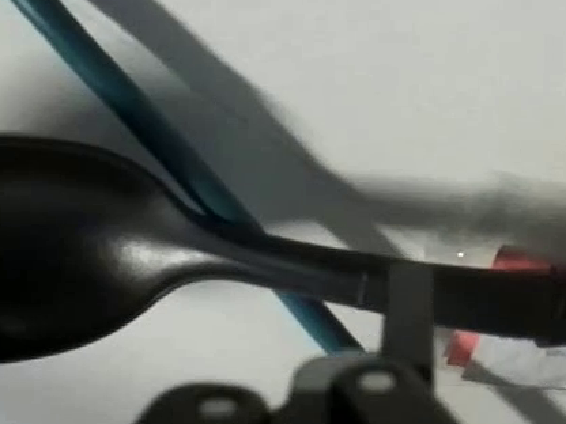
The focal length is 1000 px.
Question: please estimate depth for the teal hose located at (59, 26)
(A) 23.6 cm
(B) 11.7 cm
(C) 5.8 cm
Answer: A

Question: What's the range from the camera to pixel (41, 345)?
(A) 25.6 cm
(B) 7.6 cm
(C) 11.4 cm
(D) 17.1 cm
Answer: A

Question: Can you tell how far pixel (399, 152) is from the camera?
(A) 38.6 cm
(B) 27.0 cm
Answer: B

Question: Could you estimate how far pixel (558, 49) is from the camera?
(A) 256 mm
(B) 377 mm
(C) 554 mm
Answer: A

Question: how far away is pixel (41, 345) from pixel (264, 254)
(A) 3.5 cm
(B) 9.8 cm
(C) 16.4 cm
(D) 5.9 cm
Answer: D

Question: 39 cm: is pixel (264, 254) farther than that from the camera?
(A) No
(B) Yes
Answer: A

